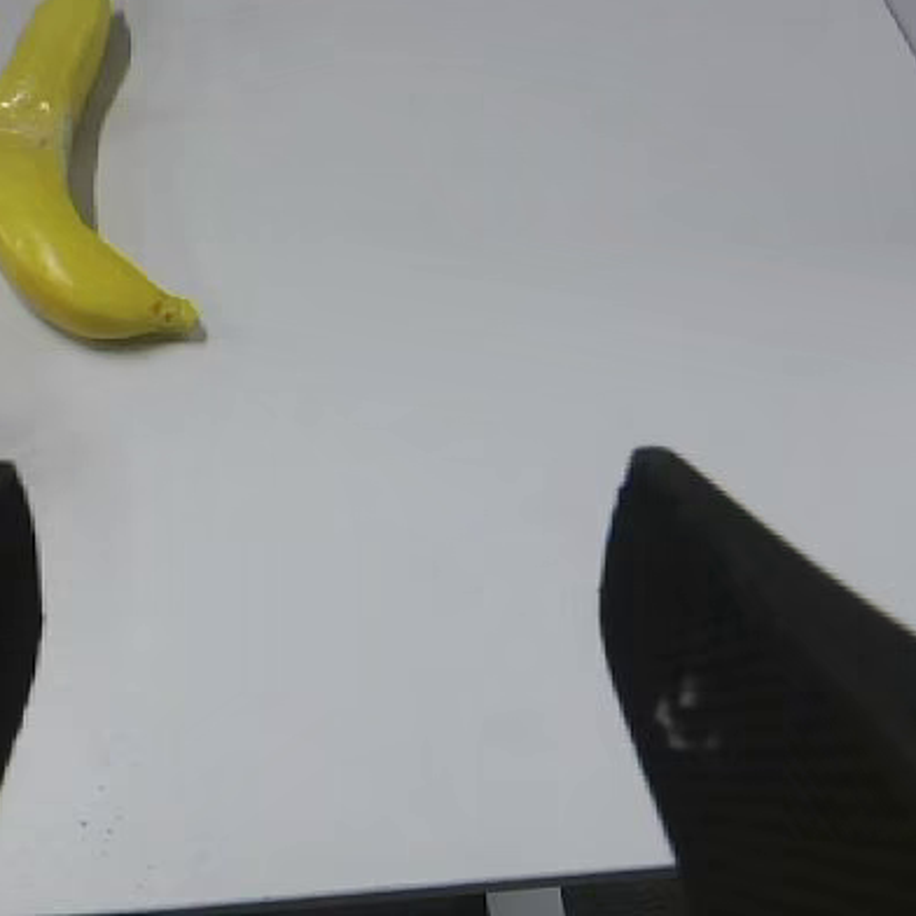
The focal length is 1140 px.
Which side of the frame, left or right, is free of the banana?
right

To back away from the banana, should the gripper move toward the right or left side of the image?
right

